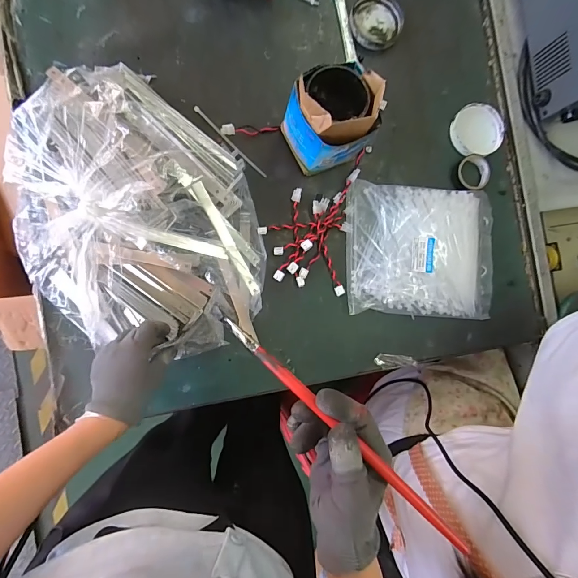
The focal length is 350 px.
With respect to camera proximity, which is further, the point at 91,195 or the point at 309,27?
the point at 309,27

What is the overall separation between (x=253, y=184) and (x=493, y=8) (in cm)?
53.3

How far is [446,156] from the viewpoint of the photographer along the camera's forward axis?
23.15 inches

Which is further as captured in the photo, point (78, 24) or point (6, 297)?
point (6, 297)

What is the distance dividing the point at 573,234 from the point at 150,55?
2.765 ft

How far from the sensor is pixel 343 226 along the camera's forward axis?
551 millimetres

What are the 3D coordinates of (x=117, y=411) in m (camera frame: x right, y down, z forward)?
(-0.192, 0.137, 0.393)

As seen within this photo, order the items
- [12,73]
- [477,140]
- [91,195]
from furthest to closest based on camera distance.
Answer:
[477,140] > [12,73] > [91,195]

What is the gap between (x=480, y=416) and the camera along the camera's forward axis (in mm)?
579

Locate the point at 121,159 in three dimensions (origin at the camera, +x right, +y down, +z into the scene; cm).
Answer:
(-19.9, -15.4, 41.8)

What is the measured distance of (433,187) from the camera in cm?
57.6

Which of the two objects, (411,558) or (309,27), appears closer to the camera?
(411,558)

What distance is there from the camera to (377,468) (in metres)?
0.27

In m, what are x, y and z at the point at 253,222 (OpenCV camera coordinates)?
(-0.053, -0.099, 0.524)

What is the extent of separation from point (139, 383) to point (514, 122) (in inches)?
28.56

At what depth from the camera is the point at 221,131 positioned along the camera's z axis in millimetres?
521

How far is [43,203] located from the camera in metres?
0.42

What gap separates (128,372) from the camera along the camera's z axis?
402 mm

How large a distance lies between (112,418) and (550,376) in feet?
1.69

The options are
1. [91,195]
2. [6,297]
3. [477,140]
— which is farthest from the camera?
[6,297]

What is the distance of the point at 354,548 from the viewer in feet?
0.90

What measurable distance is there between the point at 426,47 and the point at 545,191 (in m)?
0.33

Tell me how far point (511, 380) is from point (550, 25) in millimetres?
611
